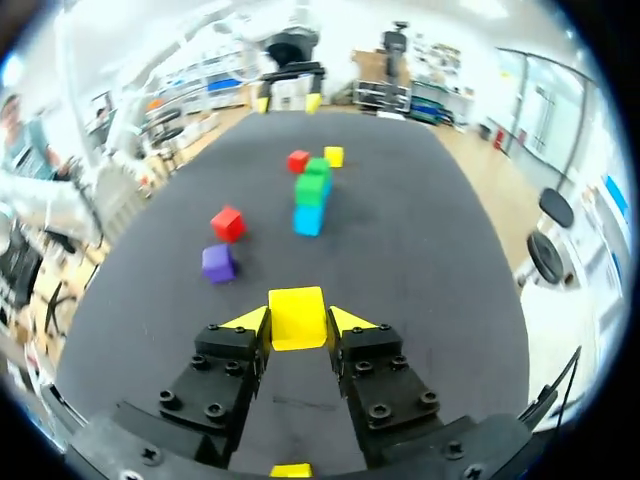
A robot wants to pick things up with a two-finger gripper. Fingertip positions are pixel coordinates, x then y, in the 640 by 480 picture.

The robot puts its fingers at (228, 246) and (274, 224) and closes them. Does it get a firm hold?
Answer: No

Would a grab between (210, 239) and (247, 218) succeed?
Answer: Yes

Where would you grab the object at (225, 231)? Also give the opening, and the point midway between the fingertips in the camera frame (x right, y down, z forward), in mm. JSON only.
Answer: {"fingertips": [[208, 240], [251, 218]], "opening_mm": 68, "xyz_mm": [-105, -4, 276]}

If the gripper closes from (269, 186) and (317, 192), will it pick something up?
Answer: No

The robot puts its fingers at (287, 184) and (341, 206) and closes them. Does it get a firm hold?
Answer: Yes

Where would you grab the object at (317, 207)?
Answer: [[294, 192], [332, 196]]

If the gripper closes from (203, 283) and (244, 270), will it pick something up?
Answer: Yes

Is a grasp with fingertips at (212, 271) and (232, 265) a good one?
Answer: No

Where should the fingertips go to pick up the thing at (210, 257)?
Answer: [[202, 273], [243, 263]]

